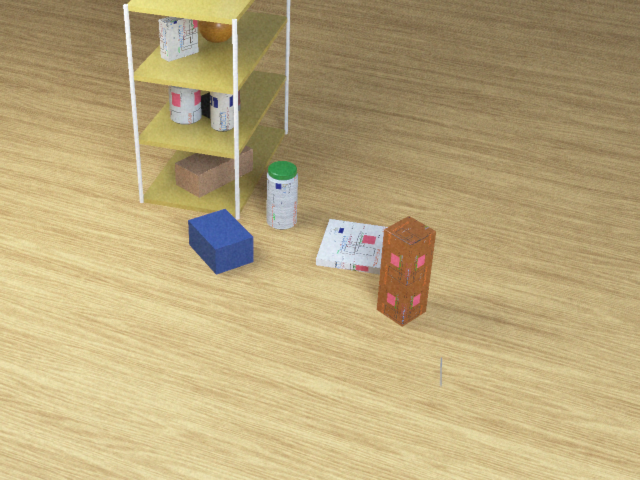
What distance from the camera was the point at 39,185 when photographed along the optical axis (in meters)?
2.312

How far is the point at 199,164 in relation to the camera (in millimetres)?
2278

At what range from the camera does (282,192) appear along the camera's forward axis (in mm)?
2133

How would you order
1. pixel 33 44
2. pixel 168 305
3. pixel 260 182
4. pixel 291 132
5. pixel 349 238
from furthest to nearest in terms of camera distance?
pixel 33 44, pixel 291 132, pixel 260 182, pixel 349 238, pixel 168 305

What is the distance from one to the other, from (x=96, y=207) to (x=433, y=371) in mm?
895

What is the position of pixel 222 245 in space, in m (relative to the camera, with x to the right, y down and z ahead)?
(-0.202, 0.011, 2.025)

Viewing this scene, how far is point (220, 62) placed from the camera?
215.1 cm

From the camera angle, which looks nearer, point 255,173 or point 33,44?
point 255,173

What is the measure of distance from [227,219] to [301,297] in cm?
25.1

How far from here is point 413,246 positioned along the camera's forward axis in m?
1.828

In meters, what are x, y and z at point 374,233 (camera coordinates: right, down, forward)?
(0.121, -0.014, 2.169)

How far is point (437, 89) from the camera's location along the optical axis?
9.210 ft

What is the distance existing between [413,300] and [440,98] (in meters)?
1.001

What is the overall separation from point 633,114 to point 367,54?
0.805 metres

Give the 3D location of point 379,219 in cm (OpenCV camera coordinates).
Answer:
(13.7, -4.7, 224.7)

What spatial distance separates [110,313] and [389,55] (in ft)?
4.640

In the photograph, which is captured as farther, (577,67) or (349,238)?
(577,67)

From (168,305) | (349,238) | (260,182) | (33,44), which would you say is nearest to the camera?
(168,305)

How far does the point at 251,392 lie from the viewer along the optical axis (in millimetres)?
1770

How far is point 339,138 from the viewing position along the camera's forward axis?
2551mm

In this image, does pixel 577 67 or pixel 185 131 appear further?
pixel 577 67

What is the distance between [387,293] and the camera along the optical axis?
192.9 centimetres

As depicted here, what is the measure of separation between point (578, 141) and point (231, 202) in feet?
3.158
